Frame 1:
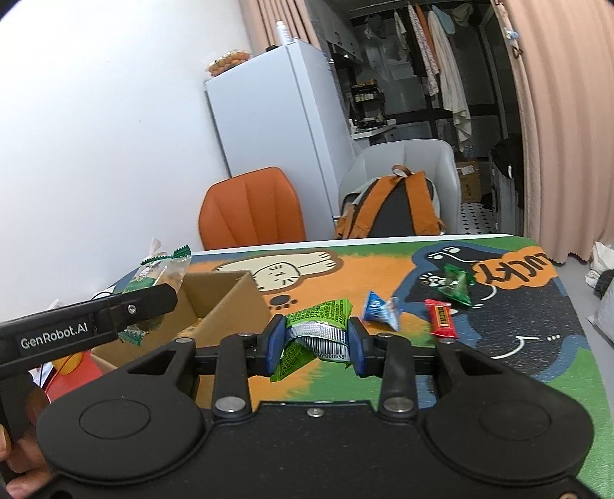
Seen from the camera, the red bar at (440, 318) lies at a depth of 31.3 centimeters.
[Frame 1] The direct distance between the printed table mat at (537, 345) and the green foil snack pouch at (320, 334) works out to 28.3 centimeters.
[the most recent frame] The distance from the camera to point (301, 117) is 114.1 centimeters.
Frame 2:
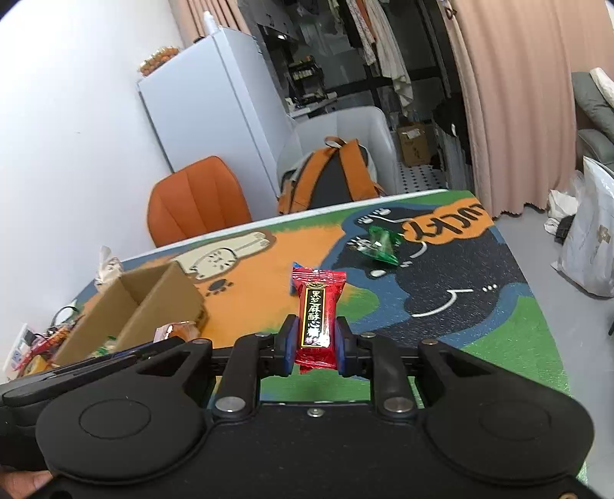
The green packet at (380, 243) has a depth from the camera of 37.4 centimeters.
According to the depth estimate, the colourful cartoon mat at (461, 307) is 27.3 centimeters from the camera.
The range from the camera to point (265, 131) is 115.8 centimeters.
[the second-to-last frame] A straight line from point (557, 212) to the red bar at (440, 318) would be 155.5 centimeters long.
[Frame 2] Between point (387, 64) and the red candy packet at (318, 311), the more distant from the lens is point (387, 64).
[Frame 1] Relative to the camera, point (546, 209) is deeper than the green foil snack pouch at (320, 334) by 108.8 centimeters.
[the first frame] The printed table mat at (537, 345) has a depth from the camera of 23.9 centimeters.
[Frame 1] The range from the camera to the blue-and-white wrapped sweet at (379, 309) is 34.7 centimeters.
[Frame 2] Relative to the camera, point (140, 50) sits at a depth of 105.1 centimeters.
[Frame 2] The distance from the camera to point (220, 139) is 117.0 centimeters.
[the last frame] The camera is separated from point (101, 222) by 91.0 centimeters.
